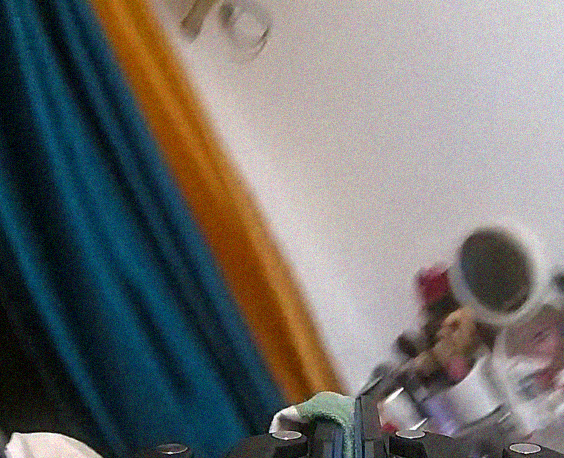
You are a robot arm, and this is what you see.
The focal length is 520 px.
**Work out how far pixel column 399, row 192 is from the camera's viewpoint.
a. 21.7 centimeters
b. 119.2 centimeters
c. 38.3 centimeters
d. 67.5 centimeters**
b

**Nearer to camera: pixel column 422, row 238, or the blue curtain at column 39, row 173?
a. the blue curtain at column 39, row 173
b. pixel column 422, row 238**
a

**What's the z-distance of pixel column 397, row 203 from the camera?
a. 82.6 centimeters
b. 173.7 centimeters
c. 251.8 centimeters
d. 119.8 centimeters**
d

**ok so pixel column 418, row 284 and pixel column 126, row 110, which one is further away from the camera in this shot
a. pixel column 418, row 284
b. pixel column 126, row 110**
a

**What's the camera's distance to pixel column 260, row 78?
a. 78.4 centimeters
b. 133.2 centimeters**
b

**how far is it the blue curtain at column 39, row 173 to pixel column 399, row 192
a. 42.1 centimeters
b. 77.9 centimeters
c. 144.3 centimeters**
b

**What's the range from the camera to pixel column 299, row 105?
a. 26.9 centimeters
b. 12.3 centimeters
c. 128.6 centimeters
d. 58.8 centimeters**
c

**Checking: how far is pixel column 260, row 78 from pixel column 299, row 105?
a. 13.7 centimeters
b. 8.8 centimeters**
a

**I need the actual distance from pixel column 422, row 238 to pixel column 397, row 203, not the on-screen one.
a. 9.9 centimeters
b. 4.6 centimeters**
a

